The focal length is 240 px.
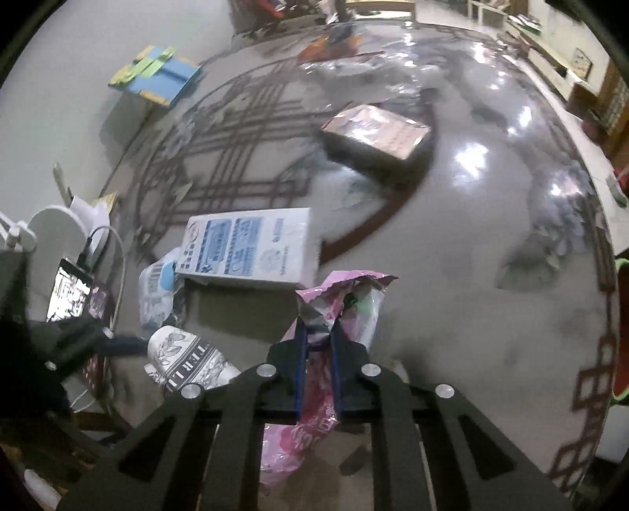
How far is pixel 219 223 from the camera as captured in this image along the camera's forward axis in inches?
6.79

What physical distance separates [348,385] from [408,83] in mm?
322

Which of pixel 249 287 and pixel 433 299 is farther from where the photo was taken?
pixel 249 287

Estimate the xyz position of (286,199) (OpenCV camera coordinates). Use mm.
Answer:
(-26, -59, 211)

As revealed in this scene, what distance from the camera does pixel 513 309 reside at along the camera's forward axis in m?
0.132

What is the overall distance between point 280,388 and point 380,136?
0.654 ft

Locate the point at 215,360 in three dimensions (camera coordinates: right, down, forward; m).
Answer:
(-0.075, 0.072, 0.161)

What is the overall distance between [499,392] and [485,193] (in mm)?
160

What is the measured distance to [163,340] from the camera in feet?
0.498

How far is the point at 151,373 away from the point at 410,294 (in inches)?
7.99

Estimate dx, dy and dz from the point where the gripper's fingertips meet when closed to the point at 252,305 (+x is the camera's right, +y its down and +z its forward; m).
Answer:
(-0.051, -0.004, 0.058)

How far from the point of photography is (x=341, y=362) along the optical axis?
0.268 feet

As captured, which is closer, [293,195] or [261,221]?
[261,221]

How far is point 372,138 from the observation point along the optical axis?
18.3 cm

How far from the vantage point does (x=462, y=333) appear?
14.0 centimetres

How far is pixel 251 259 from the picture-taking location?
15.5cm

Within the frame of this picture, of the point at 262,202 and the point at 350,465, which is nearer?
the point at 350,465

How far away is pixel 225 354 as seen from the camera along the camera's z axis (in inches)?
7.09

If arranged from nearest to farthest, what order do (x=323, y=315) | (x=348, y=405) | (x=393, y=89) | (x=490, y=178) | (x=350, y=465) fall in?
(x=348, y=405) → (x=323, y=315) → (x=350, y=465) → (x=490, y=178) → (x=393, y=89)

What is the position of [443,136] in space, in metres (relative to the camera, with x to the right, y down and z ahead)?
(0.129, -0.129, 0.192)

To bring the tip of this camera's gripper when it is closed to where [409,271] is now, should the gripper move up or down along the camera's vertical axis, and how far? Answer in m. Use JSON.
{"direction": "up", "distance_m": 0.032}

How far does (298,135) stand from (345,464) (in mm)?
307

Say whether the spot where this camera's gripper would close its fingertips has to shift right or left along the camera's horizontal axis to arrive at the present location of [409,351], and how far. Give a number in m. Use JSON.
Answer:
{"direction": "right", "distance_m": 0.063}

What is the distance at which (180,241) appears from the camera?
0.768 feet

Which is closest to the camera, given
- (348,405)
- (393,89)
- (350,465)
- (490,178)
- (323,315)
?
(348,405)

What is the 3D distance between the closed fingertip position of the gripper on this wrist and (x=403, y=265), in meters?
0.082

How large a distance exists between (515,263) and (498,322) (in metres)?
0.050
